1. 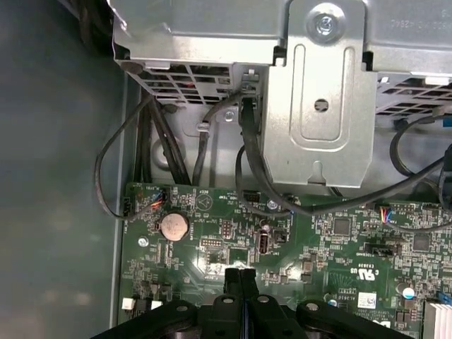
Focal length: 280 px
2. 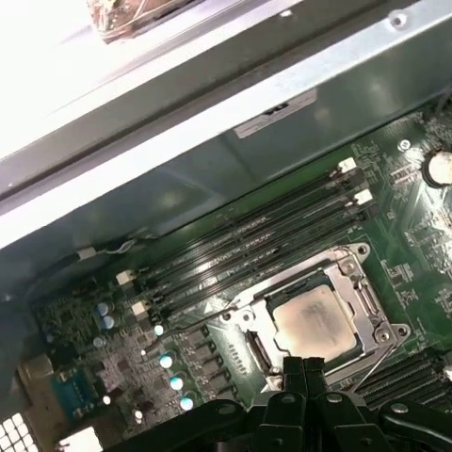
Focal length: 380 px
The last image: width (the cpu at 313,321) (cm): 4.4
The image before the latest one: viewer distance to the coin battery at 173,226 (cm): 20.4
